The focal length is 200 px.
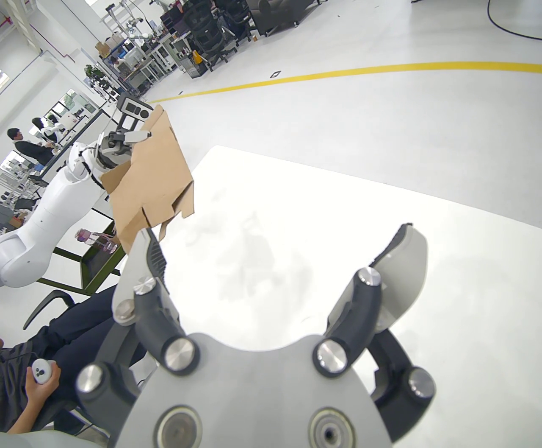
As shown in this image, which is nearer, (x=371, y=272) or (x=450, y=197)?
(x=371, y=272)

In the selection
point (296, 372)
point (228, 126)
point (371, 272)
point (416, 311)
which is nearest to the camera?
point (296, 372)

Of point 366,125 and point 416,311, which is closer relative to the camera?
point 416,311

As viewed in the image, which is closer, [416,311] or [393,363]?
[393,363]

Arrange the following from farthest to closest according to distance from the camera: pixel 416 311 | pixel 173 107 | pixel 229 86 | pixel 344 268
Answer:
1. pixel 173 107
2. pixel 229 86
3. pixel 344 268
4. pixel 416 311

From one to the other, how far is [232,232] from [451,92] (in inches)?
63.43

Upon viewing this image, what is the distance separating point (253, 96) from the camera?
2213mm

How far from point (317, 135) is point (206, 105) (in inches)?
71.68

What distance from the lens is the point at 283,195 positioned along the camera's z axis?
510mm

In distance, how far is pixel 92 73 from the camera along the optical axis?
384.3 cm

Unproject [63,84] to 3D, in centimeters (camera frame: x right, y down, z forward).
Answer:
(-453.7, -282.4, 410.6)

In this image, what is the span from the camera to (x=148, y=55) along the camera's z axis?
3.631m

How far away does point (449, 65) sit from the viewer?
4.151 ft

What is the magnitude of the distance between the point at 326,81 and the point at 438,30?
1020 millimetres

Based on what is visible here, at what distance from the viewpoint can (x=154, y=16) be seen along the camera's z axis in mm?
3515

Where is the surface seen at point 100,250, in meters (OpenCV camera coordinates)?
(-0.871, 0.210, 1.023)

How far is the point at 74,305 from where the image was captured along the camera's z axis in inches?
27.99

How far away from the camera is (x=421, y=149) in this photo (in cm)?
106.2

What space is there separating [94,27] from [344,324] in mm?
6292

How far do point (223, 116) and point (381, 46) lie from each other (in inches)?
65.94

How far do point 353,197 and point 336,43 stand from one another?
2501 millimetres

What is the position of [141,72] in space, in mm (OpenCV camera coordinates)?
(-2544, -2828, 3940)

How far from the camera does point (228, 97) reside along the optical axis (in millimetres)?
2447
